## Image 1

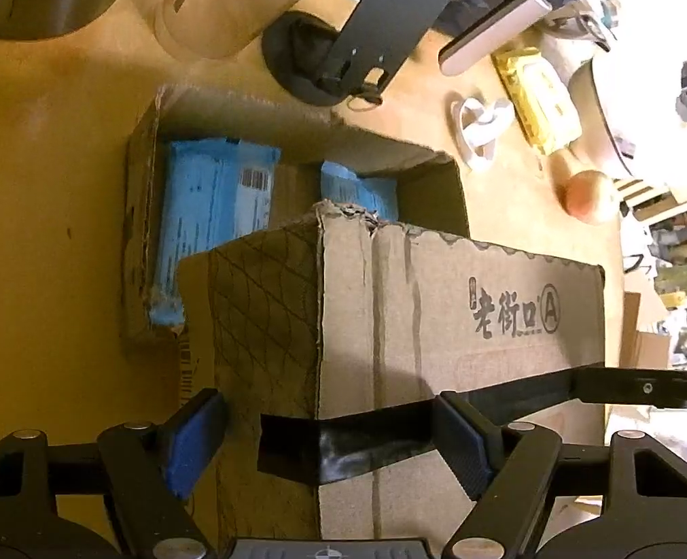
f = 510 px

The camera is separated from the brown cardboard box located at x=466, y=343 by 16.5cm.
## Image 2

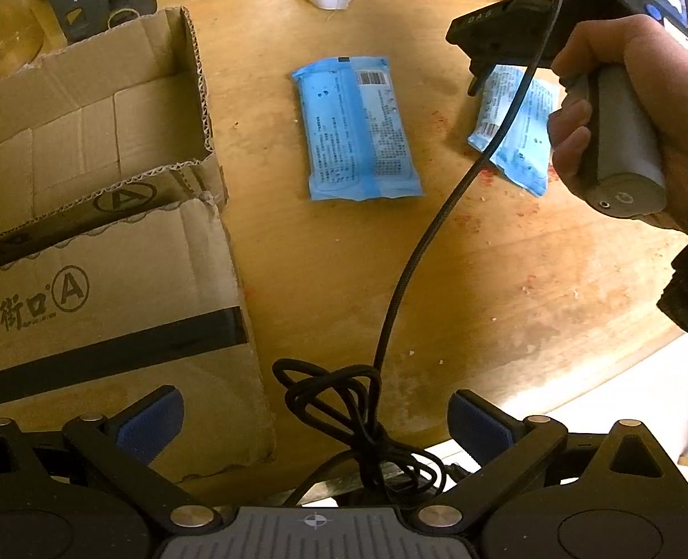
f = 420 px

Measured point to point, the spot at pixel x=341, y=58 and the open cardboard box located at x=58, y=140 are 23.6cm apart.
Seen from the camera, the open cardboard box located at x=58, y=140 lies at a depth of 26.9cm.
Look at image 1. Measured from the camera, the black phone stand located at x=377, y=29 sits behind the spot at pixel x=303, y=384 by 19.9cm.
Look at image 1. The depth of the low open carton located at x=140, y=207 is 23.5cm.
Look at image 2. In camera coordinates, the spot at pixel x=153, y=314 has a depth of 18.1cm.
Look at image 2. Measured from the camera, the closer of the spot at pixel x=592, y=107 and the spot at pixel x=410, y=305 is the spot at pixel x=592, y=107.
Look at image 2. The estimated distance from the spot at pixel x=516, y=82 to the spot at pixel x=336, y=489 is 35.0cm.
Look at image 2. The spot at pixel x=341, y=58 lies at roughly 30.2cm from the camera.
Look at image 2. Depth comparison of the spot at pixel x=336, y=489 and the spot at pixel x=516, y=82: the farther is the spot at pixel x=516, y=82.
